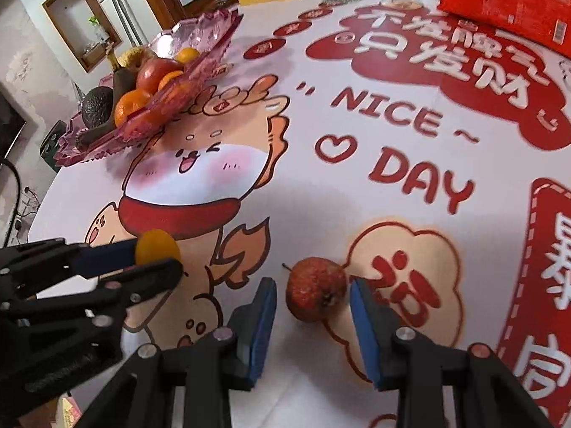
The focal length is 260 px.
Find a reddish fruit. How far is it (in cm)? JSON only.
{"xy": [317, 282], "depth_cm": 11.6}
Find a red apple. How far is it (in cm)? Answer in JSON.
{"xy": [148, 78], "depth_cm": 21.5}
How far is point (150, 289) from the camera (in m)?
0.11
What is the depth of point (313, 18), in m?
0.32
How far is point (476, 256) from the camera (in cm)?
13.0
